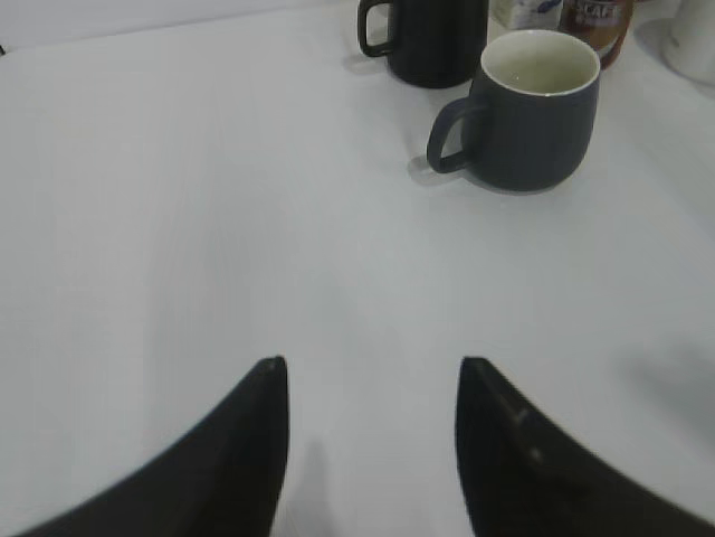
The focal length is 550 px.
Question: The cup @ (x=527, y=114) — how wide is it in reality? Reply in plain English.
Answer: Best guess: 8.3 centimeters.

Question: closer one? the cup @ (x=527, y=114) / the white mug
Reply in plain English.
Answer: The cup, I think.

